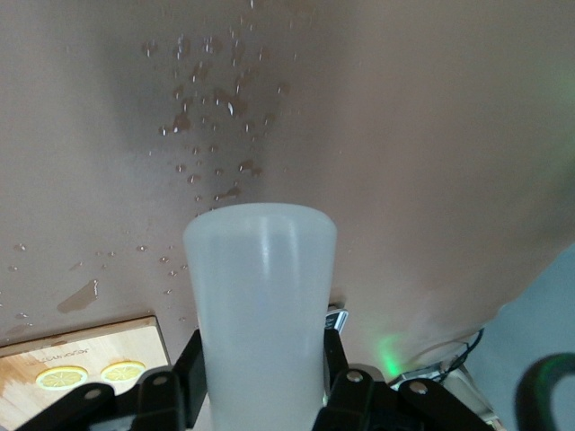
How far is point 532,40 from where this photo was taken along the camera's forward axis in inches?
13.46

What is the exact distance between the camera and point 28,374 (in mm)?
437

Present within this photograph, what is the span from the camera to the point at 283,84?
0.294 meters

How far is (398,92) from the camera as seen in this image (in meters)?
0.336

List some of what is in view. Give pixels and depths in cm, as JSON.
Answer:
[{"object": "green glow", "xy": [389, 346], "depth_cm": 85.0}, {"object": "brown table", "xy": [404, 136], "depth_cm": 37.9}, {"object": "wooden cutting board", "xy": [81, 355], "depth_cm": 44.3}, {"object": "sauce bottle", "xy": [260, 296], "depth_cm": 13.3}]

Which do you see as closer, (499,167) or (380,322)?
(499,167)

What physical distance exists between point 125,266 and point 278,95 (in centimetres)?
25.0

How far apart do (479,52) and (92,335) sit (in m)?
0.537

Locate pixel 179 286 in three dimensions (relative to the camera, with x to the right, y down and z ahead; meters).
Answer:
(-0.139, 0.088, 0.438)

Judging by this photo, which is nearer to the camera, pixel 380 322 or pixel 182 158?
pixel 182 158

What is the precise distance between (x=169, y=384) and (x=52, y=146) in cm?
24.3

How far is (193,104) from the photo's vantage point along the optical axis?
0.281m

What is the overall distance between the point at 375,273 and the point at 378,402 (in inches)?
18.92

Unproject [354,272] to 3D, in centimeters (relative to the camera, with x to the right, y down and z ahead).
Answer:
(10.2, 8.7, 54.7)

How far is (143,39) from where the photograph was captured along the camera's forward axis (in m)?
0.239

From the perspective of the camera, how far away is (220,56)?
262 millimetres

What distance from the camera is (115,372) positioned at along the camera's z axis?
1.626 ft

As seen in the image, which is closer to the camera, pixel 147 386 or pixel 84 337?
pixel 147 386
